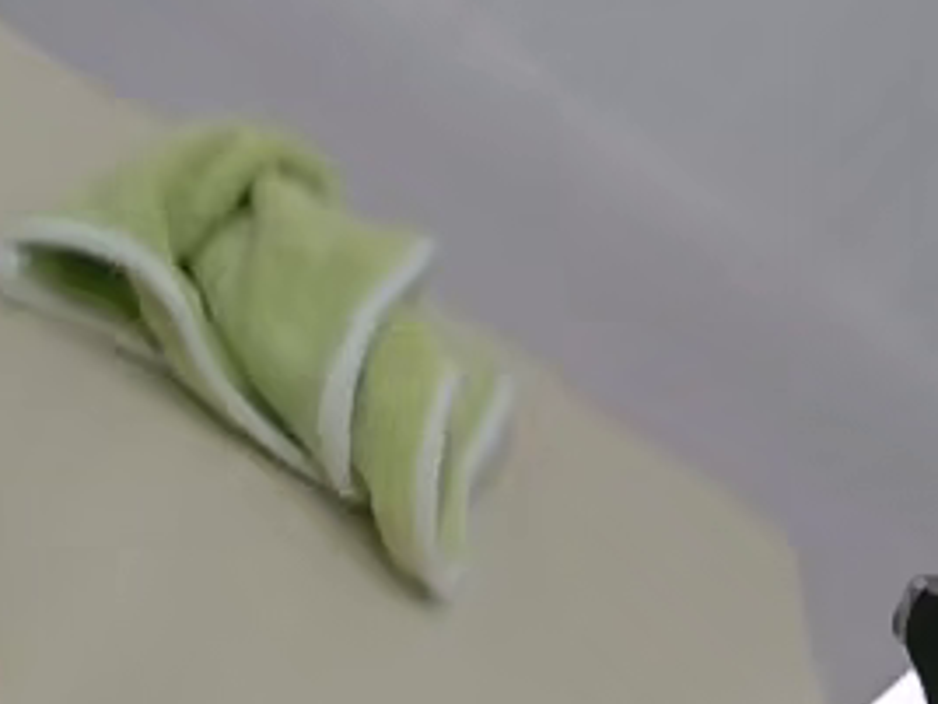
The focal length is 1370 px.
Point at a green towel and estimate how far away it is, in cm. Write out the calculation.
Position in the image: (218, 260)
Endpoints: (103, 181), (491, 457)
Span in pixels = sqrt((491 - 103)**2 + (457 - 181)**2) = 476 px
True span ~ 17.3 cm
Depth = focal length * true span / span in pixels = 1370 * 17.3 / 476 = 49.8 cm
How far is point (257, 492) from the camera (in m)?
0.468
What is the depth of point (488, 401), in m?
0.533
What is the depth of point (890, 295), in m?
0.771
